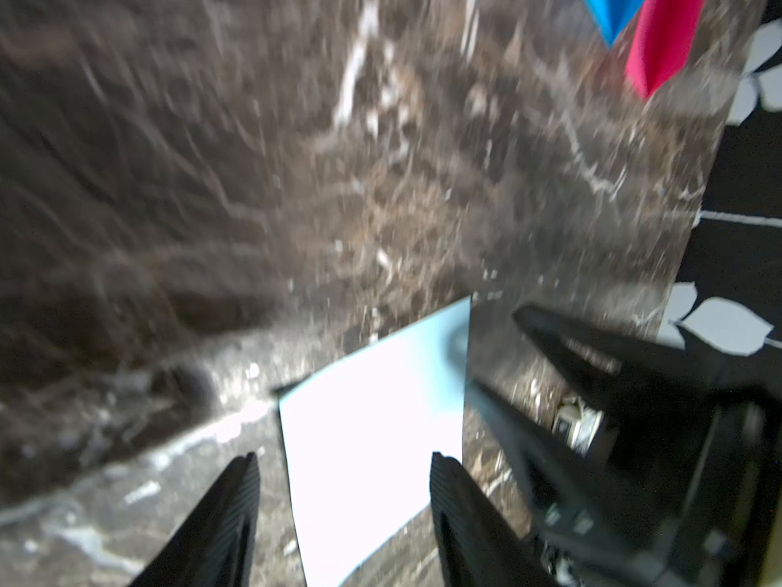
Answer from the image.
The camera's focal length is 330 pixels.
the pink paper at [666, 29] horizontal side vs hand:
right
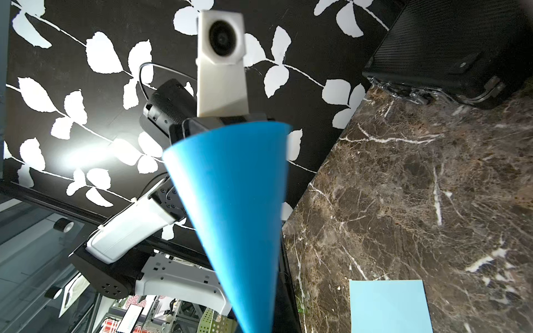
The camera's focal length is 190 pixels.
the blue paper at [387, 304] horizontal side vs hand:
right
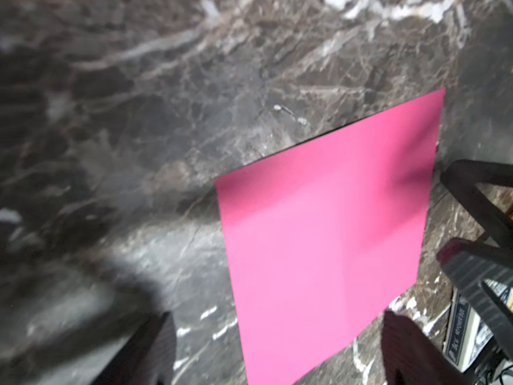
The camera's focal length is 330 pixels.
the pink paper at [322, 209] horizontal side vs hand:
right
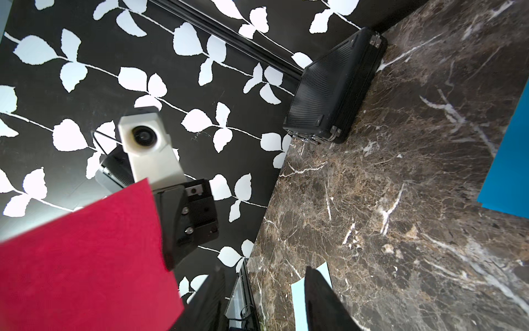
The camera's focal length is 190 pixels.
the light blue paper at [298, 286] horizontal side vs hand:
right
